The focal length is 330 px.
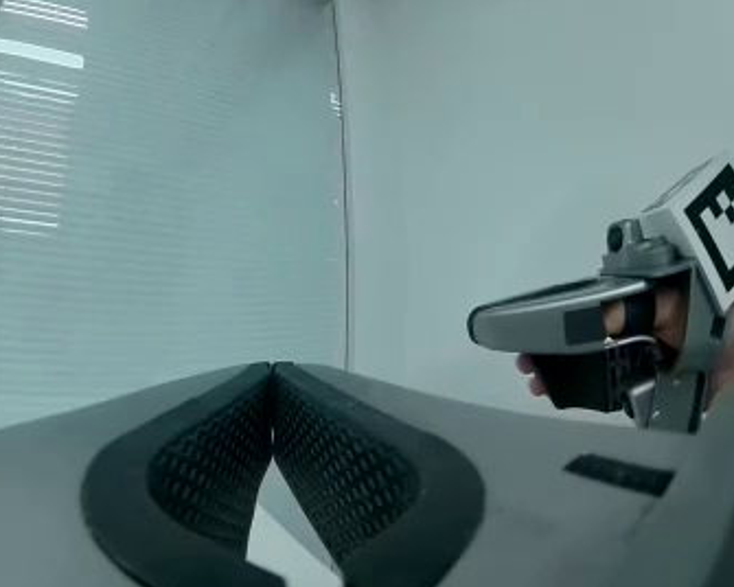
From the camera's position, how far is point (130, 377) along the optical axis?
0.634 m

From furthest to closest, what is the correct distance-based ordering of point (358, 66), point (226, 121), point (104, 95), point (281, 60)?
point (358, 66) → point (281, 60) → point (226, 121) → point (104, 95)

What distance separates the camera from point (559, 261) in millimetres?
873

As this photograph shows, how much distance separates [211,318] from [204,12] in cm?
91.5

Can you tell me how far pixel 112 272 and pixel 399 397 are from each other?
74.3 centimetres

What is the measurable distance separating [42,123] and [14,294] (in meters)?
0.390

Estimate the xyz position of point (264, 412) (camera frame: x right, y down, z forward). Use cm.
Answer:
(-3.2, 4.0, 10.7)

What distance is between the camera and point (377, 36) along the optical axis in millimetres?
1200

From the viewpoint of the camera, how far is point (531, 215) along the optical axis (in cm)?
91.4

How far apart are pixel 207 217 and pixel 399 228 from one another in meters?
0.726

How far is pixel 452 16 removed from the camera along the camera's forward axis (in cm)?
97.4

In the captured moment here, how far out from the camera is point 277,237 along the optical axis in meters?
0.898

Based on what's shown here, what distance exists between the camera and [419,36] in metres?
1.078

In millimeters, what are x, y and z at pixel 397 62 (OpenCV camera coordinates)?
(177, -924, 1170)

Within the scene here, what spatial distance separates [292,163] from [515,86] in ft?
2.398

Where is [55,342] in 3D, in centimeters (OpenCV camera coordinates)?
(-62.7, 14.7, 51.0)

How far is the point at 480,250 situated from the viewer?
1.028 m

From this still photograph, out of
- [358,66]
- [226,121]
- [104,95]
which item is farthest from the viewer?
[358,66]

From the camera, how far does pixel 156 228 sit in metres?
0.651

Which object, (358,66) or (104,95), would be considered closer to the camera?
(104,95)

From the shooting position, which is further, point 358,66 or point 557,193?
point 358,66

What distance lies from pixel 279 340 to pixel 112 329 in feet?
1.457

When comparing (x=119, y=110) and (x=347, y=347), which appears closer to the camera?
(x=119, y=110)
